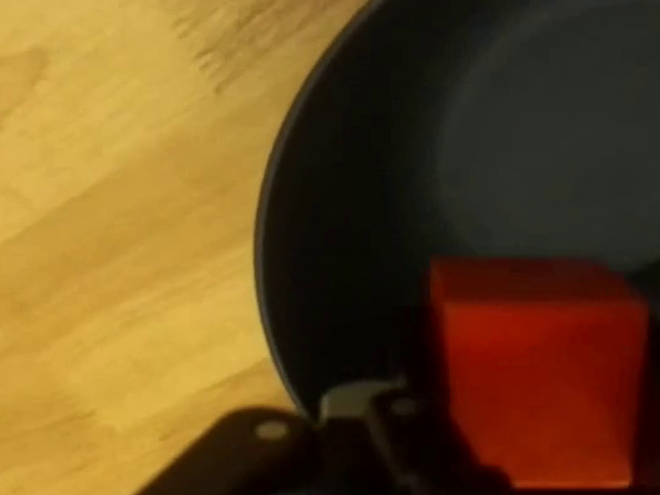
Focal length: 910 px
**Question:** Give the 3D distance separating the spot at [593, 3] and the spot at [533, 290].
a) 0.282 m b) 0.160 m c) 0.051 m d) 0.091 m
**Answer:** d

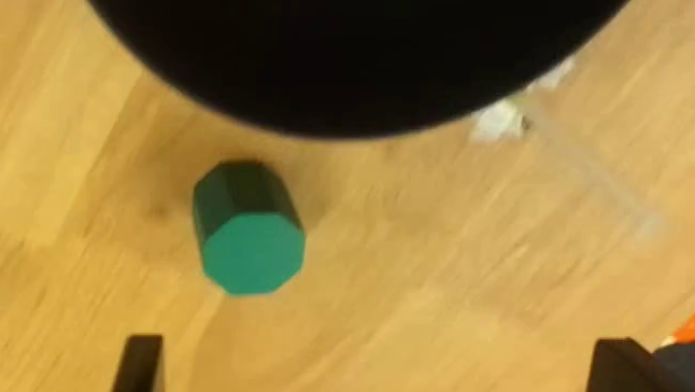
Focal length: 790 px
**Question:** Give the 3D distance separating the spot at [225, 101] and the spot at [192, 234].
a) 0.105 m b) 0.199 m c) 0.377 m d) 0.715 m
**Answer:** a

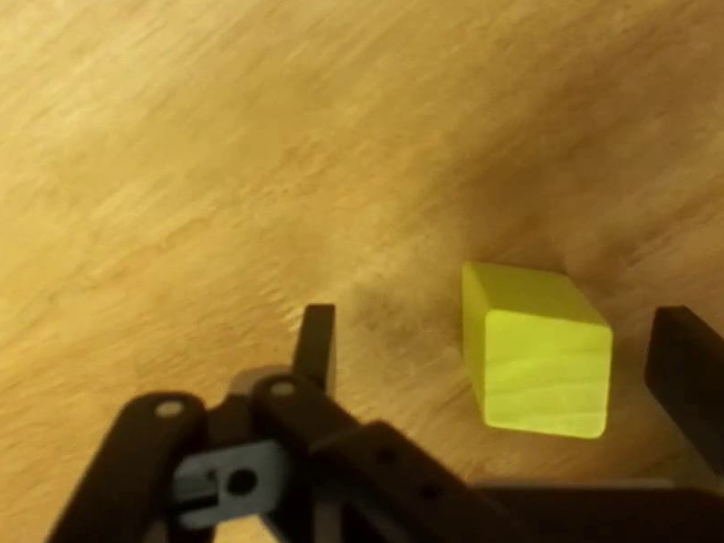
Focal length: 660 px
**Question:** Give the 3D distance separating the spot at [225, 238] and the spot at [153, 290]. I need it in m.
**Answer:** 0.025 m

